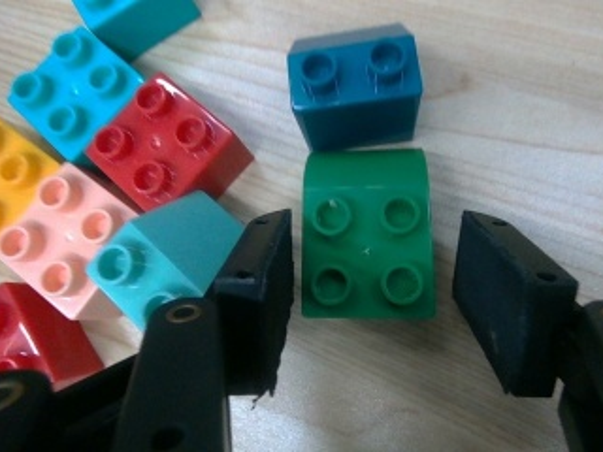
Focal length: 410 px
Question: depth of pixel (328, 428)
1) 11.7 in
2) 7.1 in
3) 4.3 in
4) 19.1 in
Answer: 3

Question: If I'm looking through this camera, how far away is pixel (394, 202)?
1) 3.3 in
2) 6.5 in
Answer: 1

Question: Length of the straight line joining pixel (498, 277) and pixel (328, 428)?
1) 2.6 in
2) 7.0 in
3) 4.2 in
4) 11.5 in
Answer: 1

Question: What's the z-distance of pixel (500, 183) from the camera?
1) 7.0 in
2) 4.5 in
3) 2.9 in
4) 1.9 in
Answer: 2

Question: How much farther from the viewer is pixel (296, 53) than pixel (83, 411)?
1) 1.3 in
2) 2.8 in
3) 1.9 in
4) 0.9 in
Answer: 1

